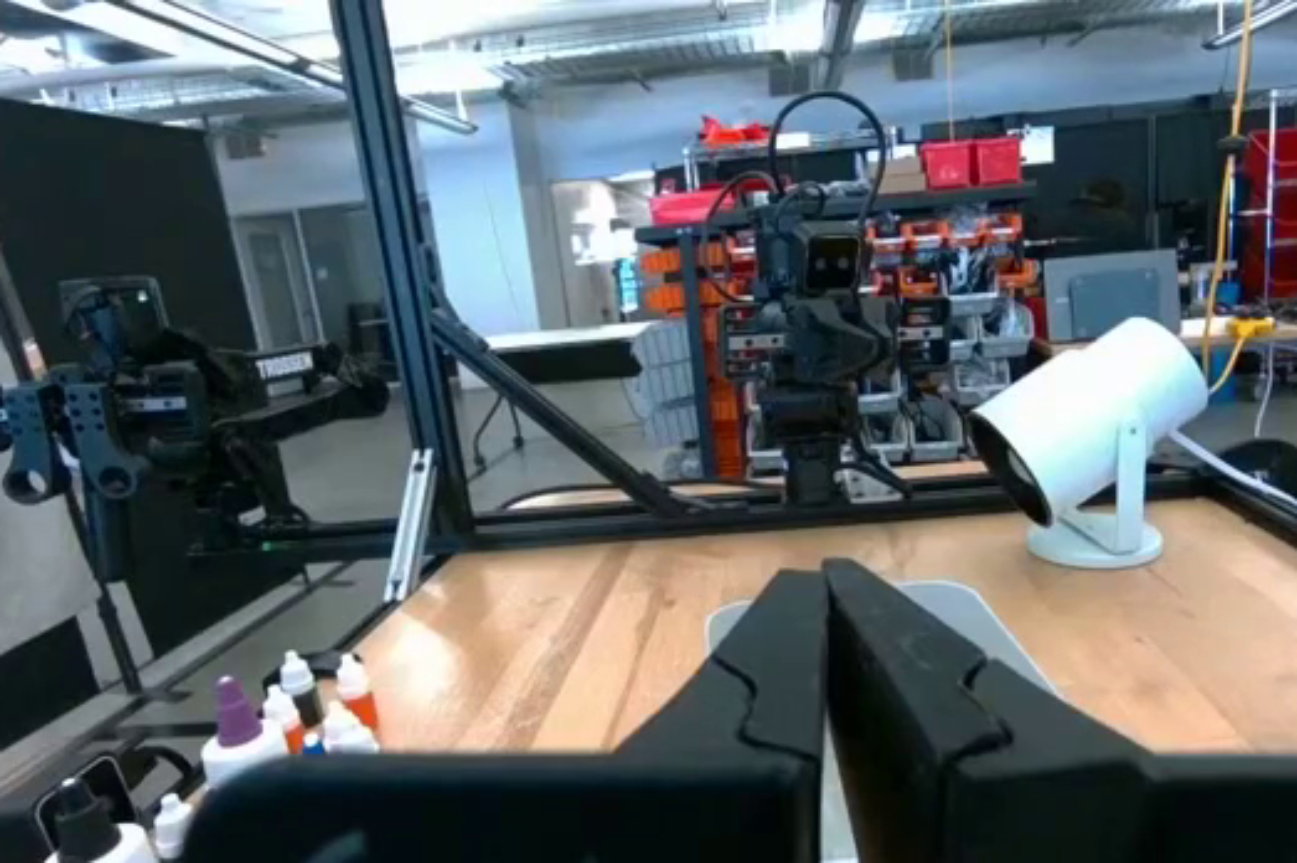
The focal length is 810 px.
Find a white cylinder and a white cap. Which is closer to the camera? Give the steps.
White cylinder: pixel (1045, 430), depth: about 59.1 cm
White cap: pixel (296, 670), depth: about 49.9 cm
Comparison: 49.9 < 59.1
Closer: white cap
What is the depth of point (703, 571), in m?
0.690
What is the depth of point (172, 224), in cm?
234.4
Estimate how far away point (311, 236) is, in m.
4.560
